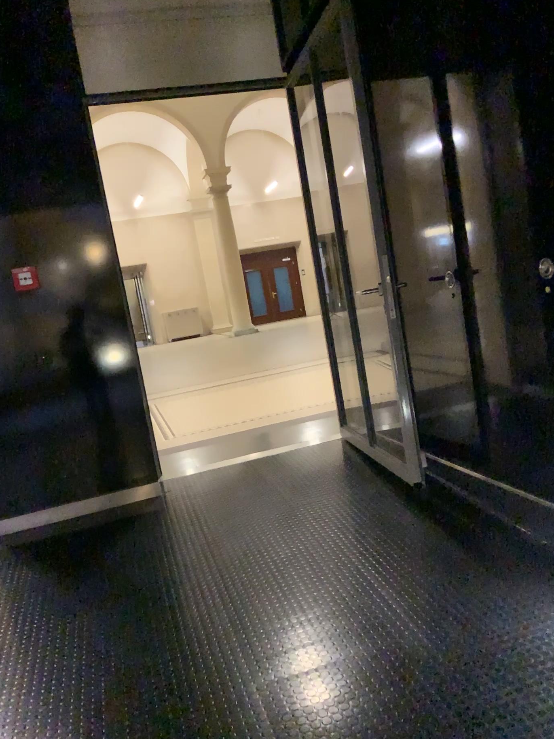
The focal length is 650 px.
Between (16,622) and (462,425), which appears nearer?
(16,622)

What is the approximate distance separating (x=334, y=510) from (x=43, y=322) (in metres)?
2.01

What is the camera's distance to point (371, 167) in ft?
10.4

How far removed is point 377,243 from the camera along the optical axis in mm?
3260

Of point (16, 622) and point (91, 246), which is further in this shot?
point (91, 246)

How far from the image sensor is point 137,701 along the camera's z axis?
216 centimetres

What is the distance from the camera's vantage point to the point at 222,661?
7.50 ft

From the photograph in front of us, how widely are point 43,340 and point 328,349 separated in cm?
194

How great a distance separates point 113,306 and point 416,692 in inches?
109

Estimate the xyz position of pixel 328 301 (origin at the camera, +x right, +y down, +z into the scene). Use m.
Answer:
(0.36, -0.47, 4.46)

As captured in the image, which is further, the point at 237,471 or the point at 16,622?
the point at 237,471

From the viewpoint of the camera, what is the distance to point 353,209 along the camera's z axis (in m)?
4.20

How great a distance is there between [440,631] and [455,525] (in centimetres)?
86

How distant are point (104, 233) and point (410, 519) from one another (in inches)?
94.4

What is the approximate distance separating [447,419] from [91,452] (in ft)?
6.96

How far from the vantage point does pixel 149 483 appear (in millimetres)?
3995

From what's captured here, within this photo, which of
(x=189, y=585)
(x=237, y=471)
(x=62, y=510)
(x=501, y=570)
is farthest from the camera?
(x=237, y=471)

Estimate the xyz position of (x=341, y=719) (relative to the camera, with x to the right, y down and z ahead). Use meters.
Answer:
(0.19, 1.05, 1.94)

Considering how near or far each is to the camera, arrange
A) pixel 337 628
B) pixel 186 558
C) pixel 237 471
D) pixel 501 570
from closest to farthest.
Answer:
pixel 337 628 < pixel 501 570 < pixel 186 558 < pixel 237 471

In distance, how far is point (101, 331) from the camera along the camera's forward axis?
3892 millimetres

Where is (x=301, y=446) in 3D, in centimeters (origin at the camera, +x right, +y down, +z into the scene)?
(18, 56, 468)

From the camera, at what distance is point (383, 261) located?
10.7 ft

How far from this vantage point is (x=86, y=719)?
210 cm
